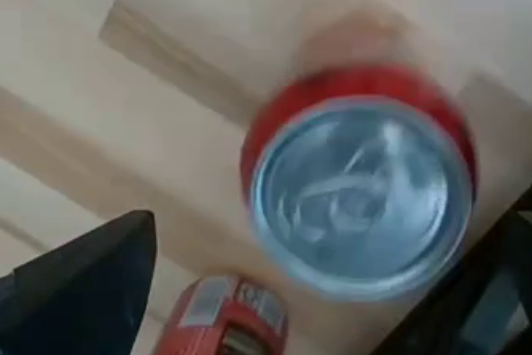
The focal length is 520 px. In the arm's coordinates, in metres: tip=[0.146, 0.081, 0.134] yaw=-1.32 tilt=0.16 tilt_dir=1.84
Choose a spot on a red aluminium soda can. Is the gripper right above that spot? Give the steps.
Red aluminium soda can: at (362, 188)
Spot straight below the gripper: (336, 196)
Gap right in the image ≈ 0.006 m
Gap up in the image ≈ 0.003 m
Image right, in the arm's axes = (cos(yaw), sin(yaw)) = (cos(-1.32), sin(-1.32)) = (0.248, -0.969)
Image up, in the arm's axes = (-sin(yaw), cos(yaw)) = (0.969, 0.248)
Move = gap right · image right + gap up · image up = 0.006 · (0.248, -0.969) + 0.003 · (0.969, 0.248) = (0.004, -0.005) m
Goal = tip + move = (0.146, 0.081) + (0.004, -0.005) = (0.150, 0.076) m
Length of the move = √(0.004² + (-0.005)²) = 0.006 m
Lined up (within 0.02 m)? 0.006 < 0.02, so yes
